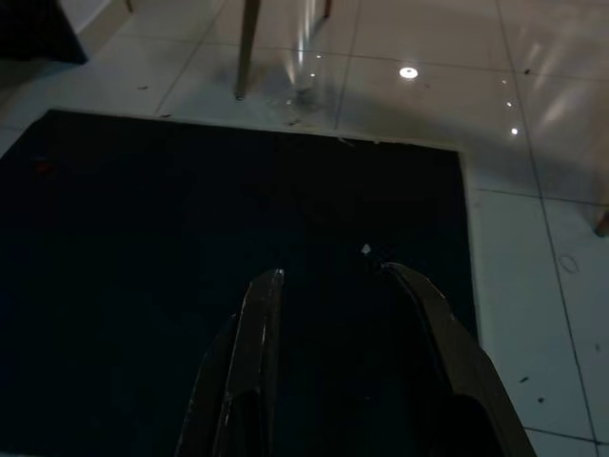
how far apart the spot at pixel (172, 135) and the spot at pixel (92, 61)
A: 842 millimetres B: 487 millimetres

B

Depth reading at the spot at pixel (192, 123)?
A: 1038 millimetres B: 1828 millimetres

A

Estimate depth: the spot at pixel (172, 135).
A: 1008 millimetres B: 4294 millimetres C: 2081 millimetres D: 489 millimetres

A

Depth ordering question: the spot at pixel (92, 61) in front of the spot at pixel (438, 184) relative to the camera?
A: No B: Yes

A

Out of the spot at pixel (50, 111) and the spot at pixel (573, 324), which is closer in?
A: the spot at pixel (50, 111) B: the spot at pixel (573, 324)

B

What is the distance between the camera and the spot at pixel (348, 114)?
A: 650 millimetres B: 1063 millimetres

B

